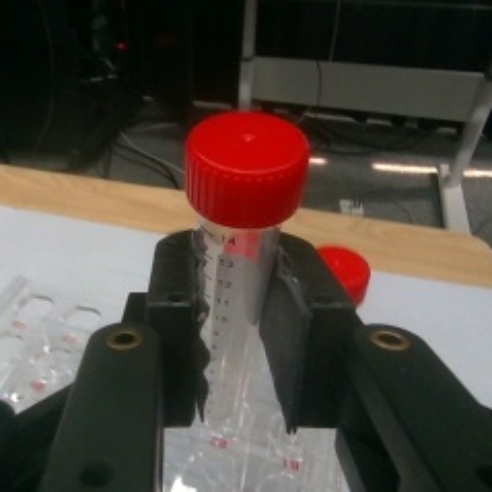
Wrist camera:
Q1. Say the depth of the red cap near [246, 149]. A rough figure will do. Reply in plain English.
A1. Relative to the camera, the red cap near [246, 149] sits at a depth of 0.06m.

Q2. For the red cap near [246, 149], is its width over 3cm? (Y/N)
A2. N

